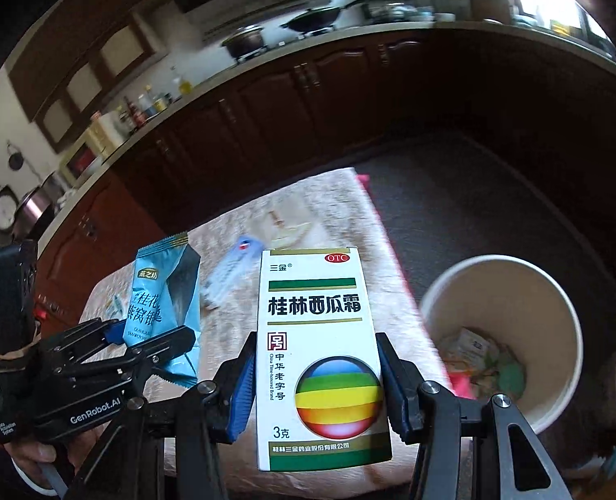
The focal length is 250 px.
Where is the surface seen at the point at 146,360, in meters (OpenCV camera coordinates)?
(-0.079, 0.051, 0.095)

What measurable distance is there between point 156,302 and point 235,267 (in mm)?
198

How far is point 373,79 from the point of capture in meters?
1.11

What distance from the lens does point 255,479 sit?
0.15m

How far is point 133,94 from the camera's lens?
1180 mm

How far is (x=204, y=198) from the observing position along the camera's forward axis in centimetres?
143.0

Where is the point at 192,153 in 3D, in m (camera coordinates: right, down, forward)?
(-0.632, -0.543, 1.219)

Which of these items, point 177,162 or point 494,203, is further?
point 177,162

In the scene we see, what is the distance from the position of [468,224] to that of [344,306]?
40.74 inches

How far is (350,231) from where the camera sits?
0.32 m

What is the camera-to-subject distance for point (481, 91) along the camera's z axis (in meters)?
0.88

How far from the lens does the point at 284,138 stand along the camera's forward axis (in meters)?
1.28

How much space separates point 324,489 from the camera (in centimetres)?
12.5

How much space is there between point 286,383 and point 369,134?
151.3 centimetres

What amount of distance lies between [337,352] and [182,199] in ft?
5.10

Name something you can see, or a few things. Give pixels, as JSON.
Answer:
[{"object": "wok", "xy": [315, 16]}, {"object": "pot", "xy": [245, 41]}, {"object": "long counter", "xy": [453, 27]}]

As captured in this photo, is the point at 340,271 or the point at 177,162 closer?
the point at 340,271

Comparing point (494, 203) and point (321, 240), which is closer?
point (321, 240)
